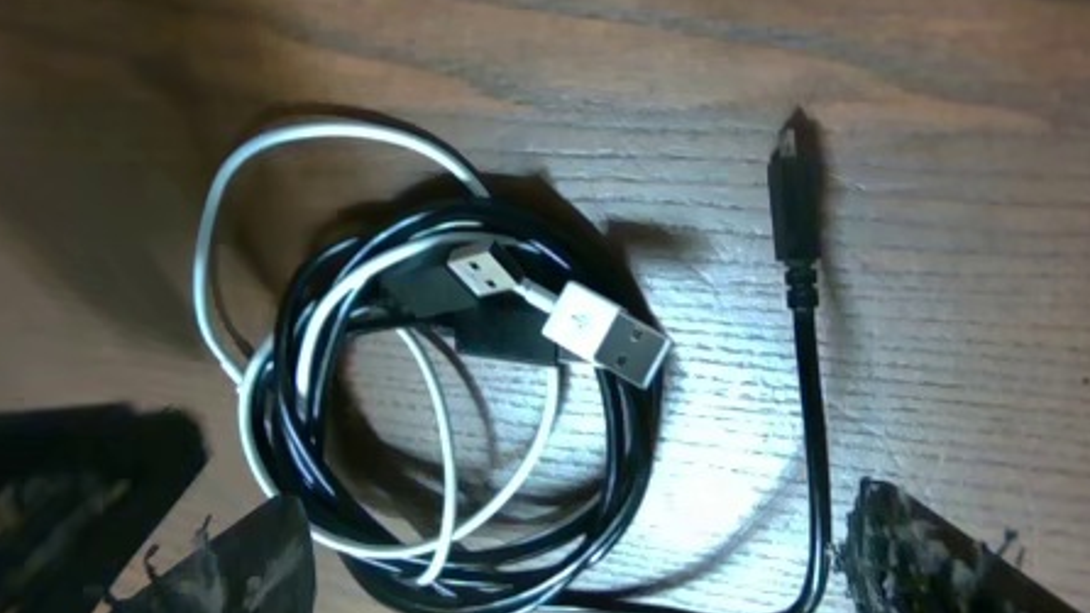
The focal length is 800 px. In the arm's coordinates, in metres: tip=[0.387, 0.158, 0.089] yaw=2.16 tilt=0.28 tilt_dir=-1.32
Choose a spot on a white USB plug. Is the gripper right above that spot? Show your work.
White USB plug: pixel (590, 326)
Spot straight below the gripper: (678, 305)
Offset right in the image ≈ -0.015 m
Offset up in the image ≈ 0.001 m
Image right, in the arm's axes = (cos(yaw), sin(yaw)) = (cos(2.16), sin(2.16)) = (-0.556, 0.831)
Image up, in the arm's axes = (-sin(yaw), cos(yaw)) = (-0.831, -0.556)
Move = offset right × image right + offset up × image up = -0.015 × (-0.556, 0.831) + 0.001 × (-0.831, -0.556) = (0.008, -0.013) m
Goal = tip + move = (0.387, 0.158) + (0.008, -0.013) = (0.395, 0.145) m
Distance to move = √(0.008² + (-0.013)²) = 0.015 m
Lined up (within 0.02 m)? 0.015 < 0.02, so yes
